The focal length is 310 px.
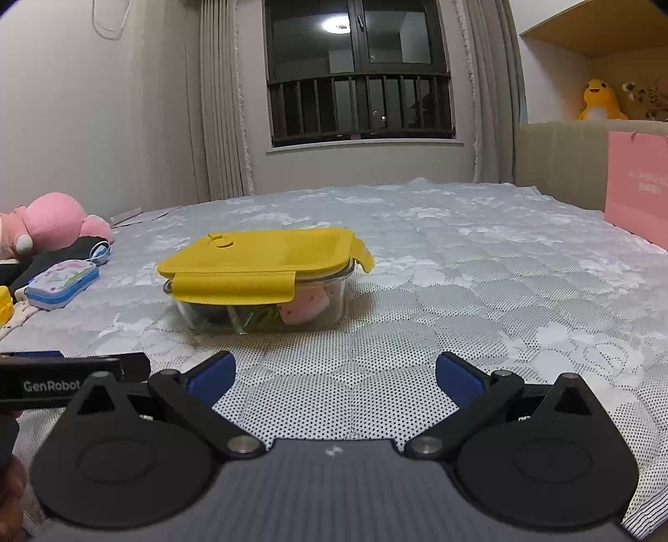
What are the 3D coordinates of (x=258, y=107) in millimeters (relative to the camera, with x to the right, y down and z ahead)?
(-552, -1276, 1988)

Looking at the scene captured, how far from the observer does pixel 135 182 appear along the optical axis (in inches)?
53.30

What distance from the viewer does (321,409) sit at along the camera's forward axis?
0.189 metres

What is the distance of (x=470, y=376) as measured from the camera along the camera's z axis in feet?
0.324

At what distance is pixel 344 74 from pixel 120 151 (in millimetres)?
1632

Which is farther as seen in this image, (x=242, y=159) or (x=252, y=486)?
(x=242, y=159)

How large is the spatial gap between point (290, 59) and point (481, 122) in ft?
4.861

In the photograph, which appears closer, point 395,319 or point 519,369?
point 519,369

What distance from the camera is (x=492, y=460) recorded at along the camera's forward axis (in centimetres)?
4.7

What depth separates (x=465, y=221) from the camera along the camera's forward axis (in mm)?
628

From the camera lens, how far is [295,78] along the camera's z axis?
76.69 inches

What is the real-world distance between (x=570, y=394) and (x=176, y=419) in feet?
0.351

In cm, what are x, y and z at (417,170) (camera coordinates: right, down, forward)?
(60.7, -79.9, 210.7)

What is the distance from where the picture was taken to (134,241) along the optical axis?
77.8 cm

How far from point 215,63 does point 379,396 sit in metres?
2.494

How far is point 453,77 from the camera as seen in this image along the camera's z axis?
5.959 feet

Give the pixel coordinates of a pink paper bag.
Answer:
[637, 188]

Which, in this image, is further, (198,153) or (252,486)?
(198,153)

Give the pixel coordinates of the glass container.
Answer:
[267,315]
